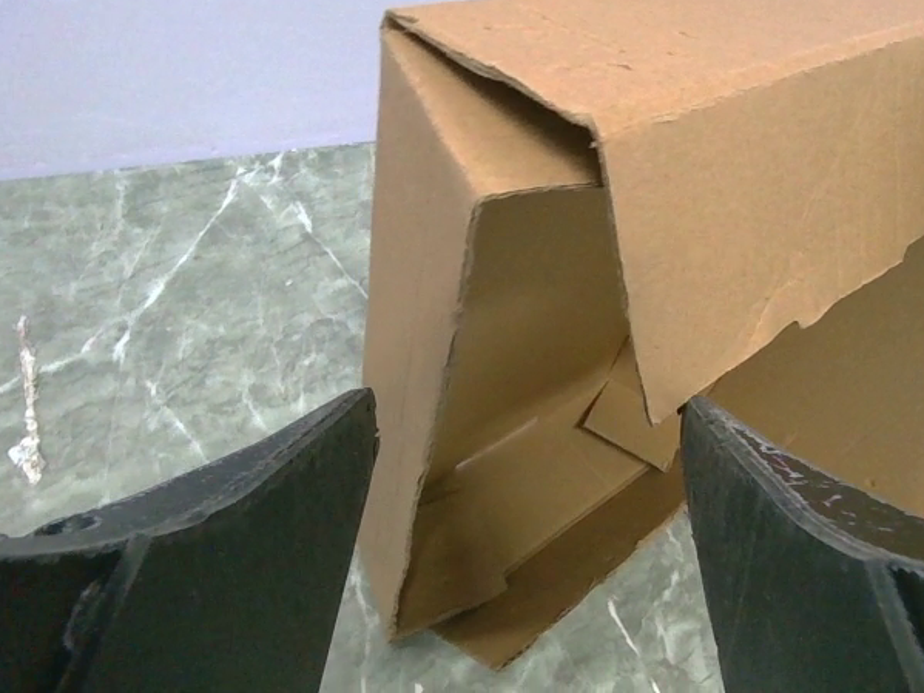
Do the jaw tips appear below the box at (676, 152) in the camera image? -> yes
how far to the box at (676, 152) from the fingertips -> 6.3 centimeters
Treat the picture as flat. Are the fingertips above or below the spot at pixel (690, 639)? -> above
